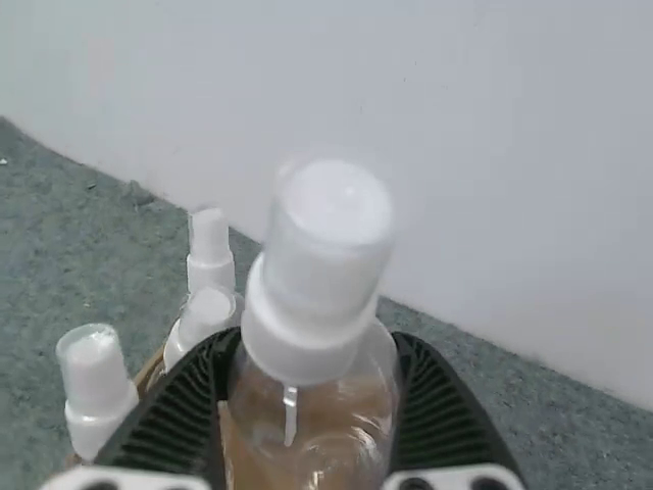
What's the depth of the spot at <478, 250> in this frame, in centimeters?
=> 35.9
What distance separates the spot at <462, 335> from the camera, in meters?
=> 0.390
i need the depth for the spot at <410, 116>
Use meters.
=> 0.335
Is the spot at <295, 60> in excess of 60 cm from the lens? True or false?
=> false
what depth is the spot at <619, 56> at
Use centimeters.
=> 26.8
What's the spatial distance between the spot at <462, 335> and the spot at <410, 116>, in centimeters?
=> 18.6
